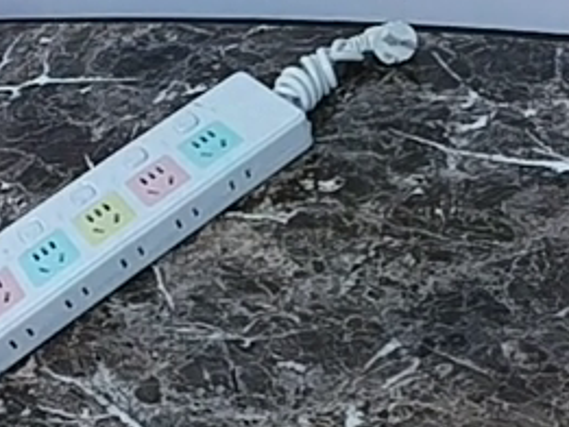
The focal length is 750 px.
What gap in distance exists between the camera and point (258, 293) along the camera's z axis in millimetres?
432

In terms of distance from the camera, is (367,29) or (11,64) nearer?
(367,29)

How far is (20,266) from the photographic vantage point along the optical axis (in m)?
0.45

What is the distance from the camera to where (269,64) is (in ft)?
1.90

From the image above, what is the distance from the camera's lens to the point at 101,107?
0.59 meters

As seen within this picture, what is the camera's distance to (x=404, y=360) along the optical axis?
1.250 ft

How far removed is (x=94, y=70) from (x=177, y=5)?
109 mm

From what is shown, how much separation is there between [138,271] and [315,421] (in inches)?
5.99

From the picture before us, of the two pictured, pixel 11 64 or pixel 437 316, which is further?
pixel 11 64

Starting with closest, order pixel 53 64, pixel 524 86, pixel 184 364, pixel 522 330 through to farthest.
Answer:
pixel 522 330
pixel 184 364
pixel 524 86
pixel 53 64

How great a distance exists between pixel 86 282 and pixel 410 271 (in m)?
0.19

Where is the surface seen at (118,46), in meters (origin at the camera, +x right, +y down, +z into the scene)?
(-0.149, -0.146, 0.644)

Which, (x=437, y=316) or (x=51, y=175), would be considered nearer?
(x=437, y=316)

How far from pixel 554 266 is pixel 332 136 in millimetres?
181

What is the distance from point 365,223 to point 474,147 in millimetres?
92

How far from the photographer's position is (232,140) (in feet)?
1.57

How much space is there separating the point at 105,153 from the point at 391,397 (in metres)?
0.29

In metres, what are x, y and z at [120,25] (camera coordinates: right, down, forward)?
(-0.154, -0.173, 0.672)

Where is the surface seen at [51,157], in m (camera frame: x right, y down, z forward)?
(-0.181, -0.041, 0.559)

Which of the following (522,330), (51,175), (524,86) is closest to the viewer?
(522,330)

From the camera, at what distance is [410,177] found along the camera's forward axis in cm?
46.6

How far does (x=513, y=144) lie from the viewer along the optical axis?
467mm

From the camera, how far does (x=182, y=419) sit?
1.269ft
